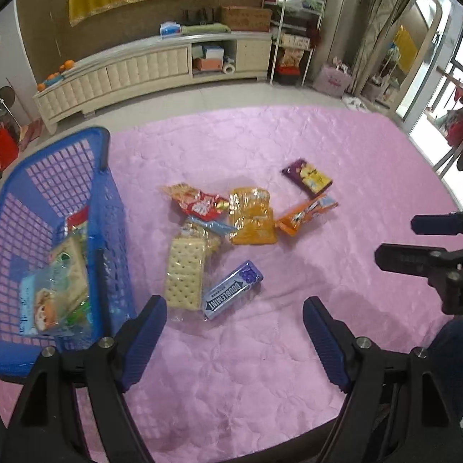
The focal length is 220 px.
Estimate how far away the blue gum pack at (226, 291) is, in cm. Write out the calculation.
True size ≈ 7.4 cm
Edges: (202, 309), (257, 269)
Size in pixels = √((257 − 202)² + (309 − 269)²) = 68 px
Distance from the camera = focal length × true size ÷ size in pixels = 220 × 7.4 ÷ 68 = 23.9 cm
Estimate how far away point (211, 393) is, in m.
0.191
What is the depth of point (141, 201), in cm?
29.4
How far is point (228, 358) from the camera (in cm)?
21.1
